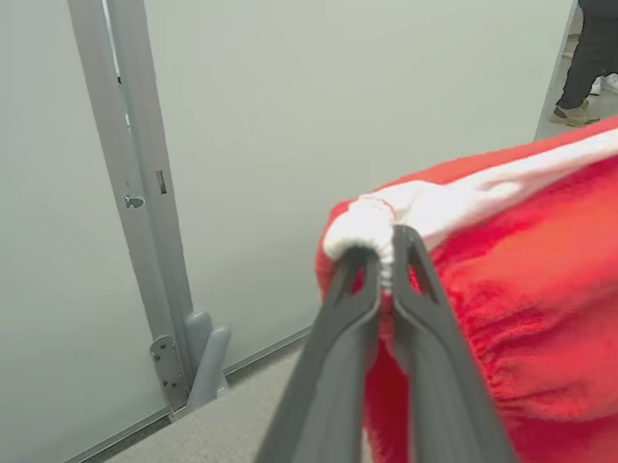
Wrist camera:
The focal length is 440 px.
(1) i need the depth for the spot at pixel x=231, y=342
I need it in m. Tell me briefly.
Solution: Relative to the camera, the spot at pixel x=231, y=342 sits at a depth of 0.80 m.
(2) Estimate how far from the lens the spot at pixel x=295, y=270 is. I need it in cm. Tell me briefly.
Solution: The spot at pixel x=295, y=270 sits 81 cm from the camera.
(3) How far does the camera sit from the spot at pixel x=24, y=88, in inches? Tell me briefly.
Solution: The camera sees the spot at pixel x=24, y=88 at a depth of 18 in.
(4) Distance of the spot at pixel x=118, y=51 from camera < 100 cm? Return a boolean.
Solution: True
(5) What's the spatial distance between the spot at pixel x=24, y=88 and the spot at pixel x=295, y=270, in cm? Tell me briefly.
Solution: Going straight from the spot at pixel x=24, y=88 to the spot at pixel x=295, y=270 covers 49 cm.
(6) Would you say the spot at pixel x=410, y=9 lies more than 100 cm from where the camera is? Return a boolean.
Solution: False
